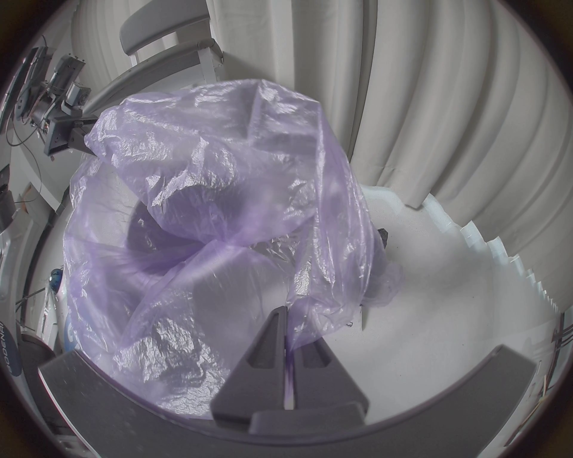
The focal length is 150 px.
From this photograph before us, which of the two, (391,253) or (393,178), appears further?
(393,178)

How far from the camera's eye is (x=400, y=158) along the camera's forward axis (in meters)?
0.36

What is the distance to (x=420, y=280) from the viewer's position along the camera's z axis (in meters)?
0.31

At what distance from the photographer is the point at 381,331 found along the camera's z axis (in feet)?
0.86

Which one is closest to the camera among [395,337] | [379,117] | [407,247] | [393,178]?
[395,337]

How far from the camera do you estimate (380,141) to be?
0.34m

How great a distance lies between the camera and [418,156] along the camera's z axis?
30.9cm

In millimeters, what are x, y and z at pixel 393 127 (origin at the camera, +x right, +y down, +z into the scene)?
(264, -254, 290)

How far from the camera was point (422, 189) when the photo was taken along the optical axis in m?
0.34

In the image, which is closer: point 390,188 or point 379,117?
point 379,117

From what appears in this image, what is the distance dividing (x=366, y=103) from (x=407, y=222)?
360mm

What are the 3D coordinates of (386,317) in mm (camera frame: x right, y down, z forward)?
(223, 195, 276)

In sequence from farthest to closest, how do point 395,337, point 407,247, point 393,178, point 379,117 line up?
point 393,178
point 407,247
point 379,117
point 395,337

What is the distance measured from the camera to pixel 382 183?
0.45m

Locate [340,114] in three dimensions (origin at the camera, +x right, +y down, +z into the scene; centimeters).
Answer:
(13.6, -28.7, 31.7)

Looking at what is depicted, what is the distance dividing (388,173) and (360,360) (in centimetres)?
50.3

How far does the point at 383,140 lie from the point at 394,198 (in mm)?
215

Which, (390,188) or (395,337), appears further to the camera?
(390,188)

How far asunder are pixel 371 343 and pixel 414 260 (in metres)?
0.24

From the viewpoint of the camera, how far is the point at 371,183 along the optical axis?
0.45 m

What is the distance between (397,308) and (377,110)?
46.9cm

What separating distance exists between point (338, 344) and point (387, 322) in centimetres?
12.1

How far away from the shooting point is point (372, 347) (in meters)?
0.24
